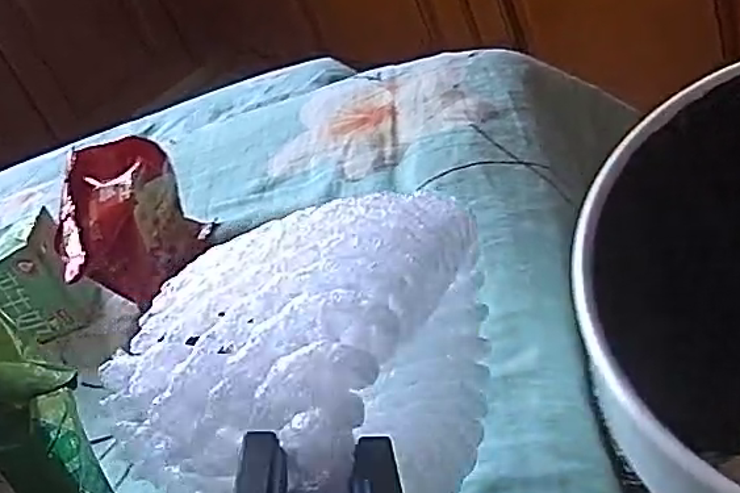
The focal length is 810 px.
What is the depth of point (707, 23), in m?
0.678
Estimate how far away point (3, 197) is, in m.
0.502
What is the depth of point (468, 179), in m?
0.301
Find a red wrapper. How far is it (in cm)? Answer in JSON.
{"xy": [125, 232], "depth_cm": 29.9}
